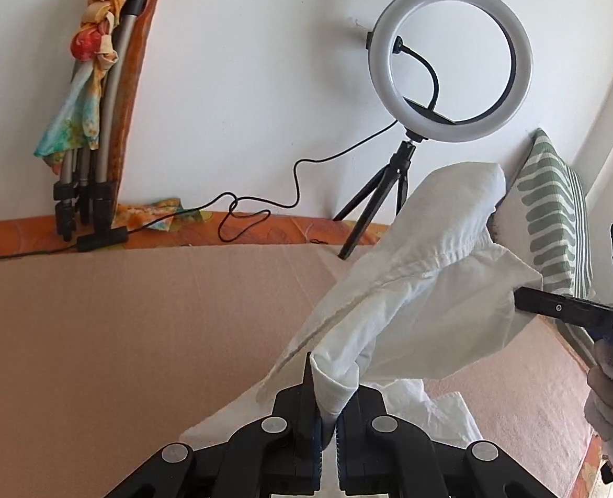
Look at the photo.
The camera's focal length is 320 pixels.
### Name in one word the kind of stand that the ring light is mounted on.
Tripod

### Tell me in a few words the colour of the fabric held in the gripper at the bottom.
White or off-white

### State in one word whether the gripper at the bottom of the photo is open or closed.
Closed

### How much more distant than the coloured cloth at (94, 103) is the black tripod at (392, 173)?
21.8 centimetres.

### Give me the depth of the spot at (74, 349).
21.6 centimetres.

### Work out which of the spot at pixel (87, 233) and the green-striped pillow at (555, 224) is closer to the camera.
The spot at pixel (87, 233).

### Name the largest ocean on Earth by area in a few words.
The Pacific Ocean

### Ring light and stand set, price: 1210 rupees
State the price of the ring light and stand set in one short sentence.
The set costs 1210 rupees.

